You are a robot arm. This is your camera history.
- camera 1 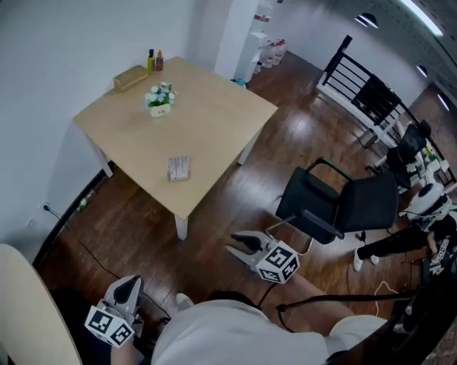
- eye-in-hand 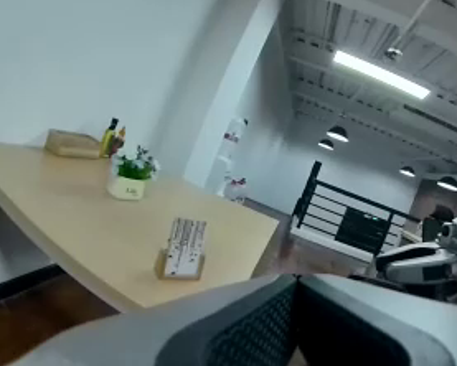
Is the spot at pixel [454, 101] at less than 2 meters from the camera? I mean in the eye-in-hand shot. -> No.
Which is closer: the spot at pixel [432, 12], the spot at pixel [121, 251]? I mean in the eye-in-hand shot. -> spot at pixel [121, 251]
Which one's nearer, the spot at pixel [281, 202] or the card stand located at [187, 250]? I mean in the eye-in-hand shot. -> card stand located at [187, 250]
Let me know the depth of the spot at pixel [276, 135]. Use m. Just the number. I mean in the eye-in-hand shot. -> 4.53
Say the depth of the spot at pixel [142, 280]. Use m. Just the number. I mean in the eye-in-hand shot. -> 0.51
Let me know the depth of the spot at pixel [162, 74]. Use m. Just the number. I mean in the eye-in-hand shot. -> 1.48
